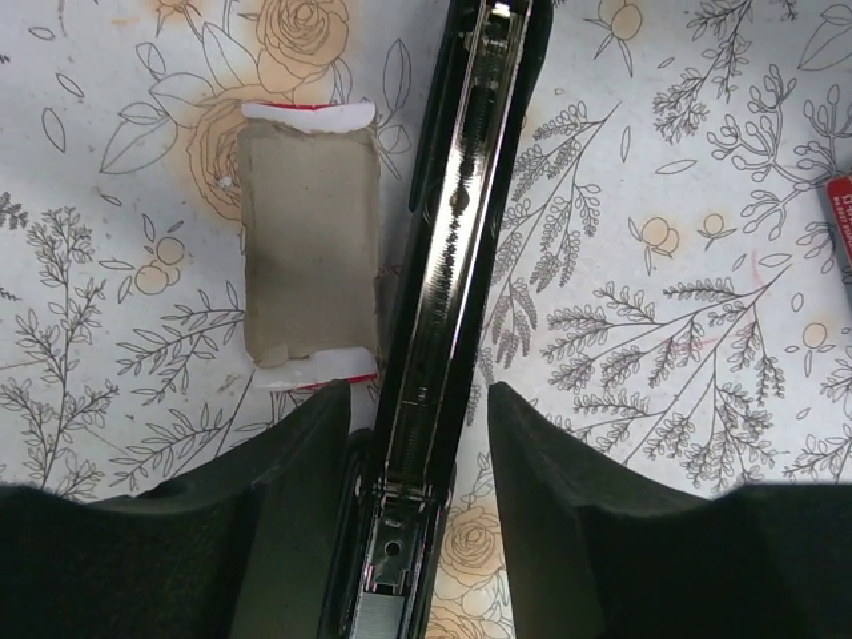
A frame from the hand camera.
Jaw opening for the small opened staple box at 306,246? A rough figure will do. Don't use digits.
forty-one millimetres
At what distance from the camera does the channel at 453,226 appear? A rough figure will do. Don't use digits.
one hundred thirty-seven millimetres
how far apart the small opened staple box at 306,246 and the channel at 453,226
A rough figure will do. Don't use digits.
forty-eight millimetres
